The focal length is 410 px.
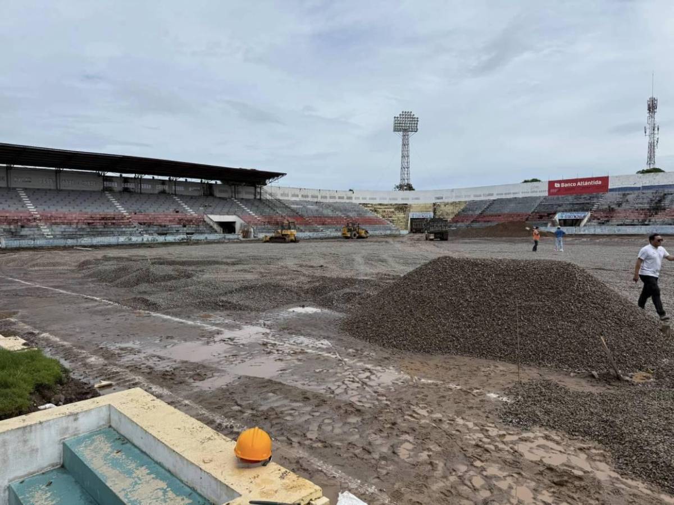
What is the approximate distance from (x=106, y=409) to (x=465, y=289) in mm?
5873

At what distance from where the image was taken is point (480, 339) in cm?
651

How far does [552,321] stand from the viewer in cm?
634

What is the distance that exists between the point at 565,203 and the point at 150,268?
50.4m

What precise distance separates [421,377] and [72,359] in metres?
5.25

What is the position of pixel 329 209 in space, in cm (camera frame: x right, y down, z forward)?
(-104, -643, 6059)

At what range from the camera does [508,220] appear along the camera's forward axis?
5306 centimetres

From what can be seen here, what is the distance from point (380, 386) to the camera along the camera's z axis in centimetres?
516

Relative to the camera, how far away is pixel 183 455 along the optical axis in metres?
2.90

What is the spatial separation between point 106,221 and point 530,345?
41.0m

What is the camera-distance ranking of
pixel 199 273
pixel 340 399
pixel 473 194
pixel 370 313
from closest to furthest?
pixel 340 399, pixel 370 313, pixel 199 273, pixel 473 194

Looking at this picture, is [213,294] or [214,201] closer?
[213,294]

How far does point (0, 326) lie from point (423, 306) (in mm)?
8610

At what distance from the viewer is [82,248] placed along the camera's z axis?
3102cm

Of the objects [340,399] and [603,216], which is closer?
[340,399]

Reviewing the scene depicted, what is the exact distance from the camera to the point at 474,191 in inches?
2431

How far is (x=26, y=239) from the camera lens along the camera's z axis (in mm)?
30531

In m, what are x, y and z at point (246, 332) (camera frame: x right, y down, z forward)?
(-1.75, 1.55, 7.92)

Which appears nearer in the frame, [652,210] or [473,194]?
[652,210]

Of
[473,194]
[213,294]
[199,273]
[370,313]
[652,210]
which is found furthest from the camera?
[473,194]

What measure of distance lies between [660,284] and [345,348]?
10.9 m

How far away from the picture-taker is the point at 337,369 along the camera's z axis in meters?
5.84

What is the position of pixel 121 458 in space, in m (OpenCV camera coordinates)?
(-1.74, 1.67, 3.32)
